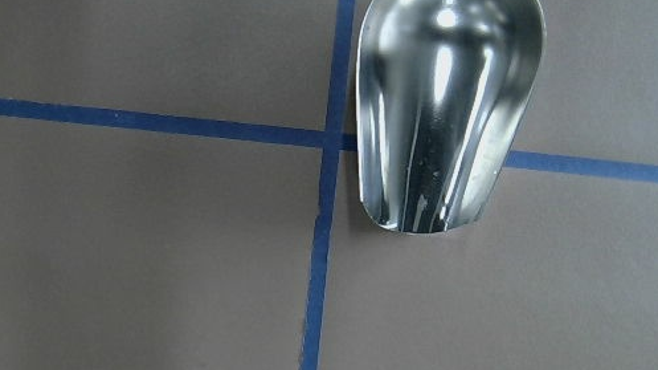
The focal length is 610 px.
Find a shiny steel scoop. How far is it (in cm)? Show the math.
Location: (453, 32)
Opposite edges: (358, 63), (521, 112)
Span in the image = sqrt((521 - 358)^2 + (112 - 63)^2) = 170 px
Actual span: about 9.2 cm
Depth = focal length * actual span / span in the image = 610 * 9.2 / 170 = 33.0 cm
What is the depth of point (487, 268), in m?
0.356
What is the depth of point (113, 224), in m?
0.352
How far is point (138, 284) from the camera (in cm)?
35.3
